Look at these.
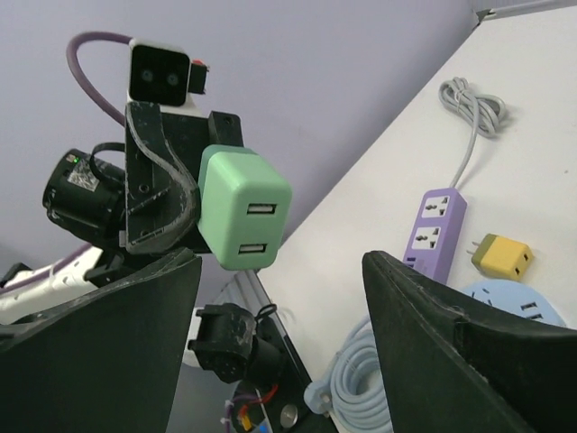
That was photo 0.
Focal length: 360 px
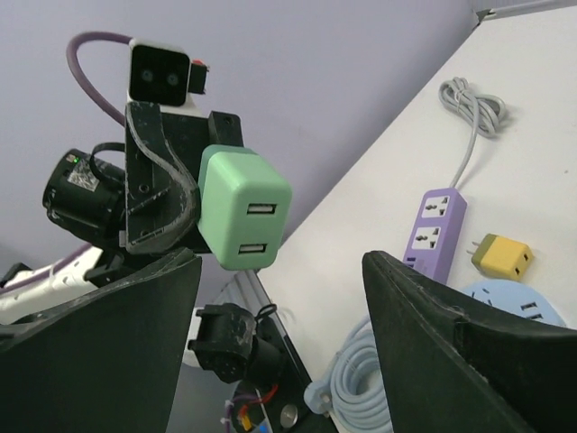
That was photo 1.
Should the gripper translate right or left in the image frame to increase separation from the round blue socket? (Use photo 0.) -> left
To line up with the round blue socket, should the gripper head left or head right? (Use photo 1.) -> right
